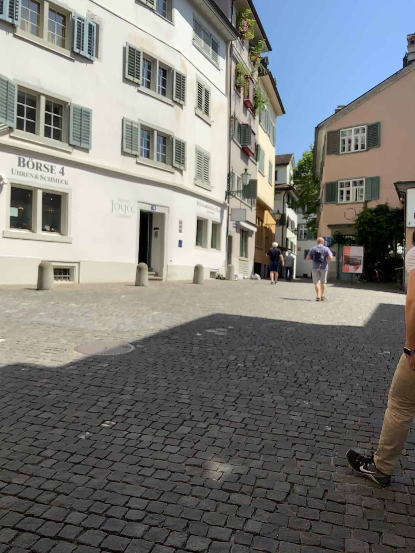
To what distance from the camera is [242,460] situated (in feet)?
9.83

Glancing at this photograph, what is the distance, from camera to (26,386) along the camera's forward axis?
4348mm

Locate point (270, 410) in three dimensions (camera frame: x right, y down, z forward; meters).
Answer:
(0.52, 1.14, 3.89)

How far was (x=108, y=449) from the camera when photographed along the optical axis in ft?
10.1

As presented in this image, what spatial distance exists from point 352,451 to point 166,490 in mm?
1244

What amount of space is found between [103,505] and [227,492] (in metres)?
0.68

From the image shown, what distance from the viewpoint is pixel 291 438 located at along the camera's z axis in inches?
131

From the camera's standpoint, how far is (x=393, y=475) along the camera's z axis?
9.01ft

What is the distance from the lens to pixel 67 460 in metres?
2.93

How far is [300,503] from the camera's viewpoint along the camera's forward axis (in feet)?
8.27

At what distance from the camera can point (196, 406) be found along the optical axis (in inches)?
156

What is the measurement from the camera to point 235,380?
4.72 meters

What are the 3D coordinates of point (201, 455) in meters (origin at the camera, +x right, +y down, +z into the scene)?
(-0.05, 1.19, 3.04)

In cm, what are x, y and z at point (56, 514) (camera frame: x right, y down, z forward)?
(-78, 122, 237)
